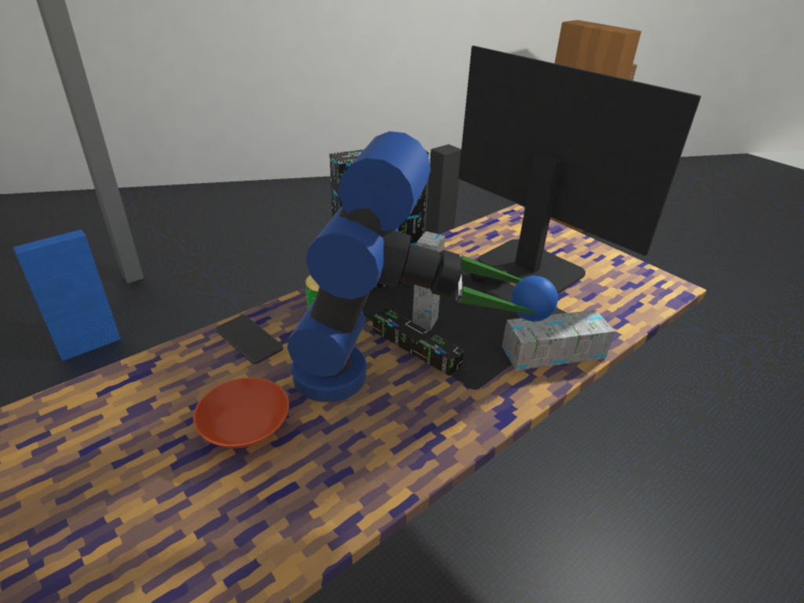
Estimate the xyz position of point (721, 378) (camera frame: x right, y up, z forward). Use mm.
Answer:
(1336, -323, 2281)

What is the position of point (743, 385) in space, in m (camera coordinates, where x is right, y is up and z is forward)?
(1.405, -0.348, 2.250)

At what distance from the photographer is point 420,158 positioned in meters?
0.743

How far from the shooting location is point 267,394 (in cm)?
92.6

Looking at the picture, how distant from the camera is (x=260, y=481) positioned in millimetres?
808

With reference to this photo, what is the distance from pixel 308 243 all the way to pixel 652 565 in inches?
88.20

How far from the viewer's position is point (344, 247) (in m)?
0.705

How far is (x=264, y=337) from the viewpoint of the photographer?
42.02 inches

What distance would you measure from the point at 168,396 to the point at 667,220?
3.371 meters

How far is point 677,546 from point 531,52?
3171mm

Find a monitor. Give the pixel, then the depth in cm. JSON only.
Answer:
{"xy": [570, 154], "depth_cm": 113.3}

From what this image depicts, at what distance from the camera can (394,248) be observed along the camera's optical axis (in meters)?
0.736

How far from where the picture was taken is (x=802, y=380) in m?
2.290

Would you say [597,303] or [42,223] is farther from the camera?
[42,223]

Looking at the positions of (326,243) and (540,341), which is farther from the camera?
(540,341)

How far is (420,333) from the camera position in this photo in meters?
1.042

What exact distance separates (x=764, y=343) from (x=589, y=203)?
1.879m

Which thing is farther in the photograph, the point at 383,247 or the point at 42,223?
the point at 42,223
